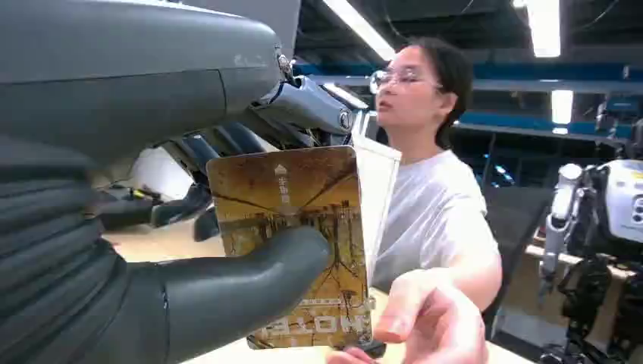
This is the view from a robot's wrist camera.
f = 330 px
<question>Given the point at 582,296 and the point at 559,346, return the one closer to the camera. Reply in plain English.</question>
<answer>That would be the point at 582,296.</answer>
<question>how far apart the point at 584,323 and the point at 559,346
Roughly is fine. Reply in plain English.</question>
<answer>They're about 0.3 m apart.</answer>
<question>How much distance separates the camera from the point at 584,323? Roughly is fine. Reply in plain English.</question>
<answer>The camera is 1.3 m from the point at 584,323.</answer>
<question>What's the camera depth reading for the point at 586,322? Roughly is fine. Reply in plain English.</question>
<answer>It's 1.3 m away.</answer>
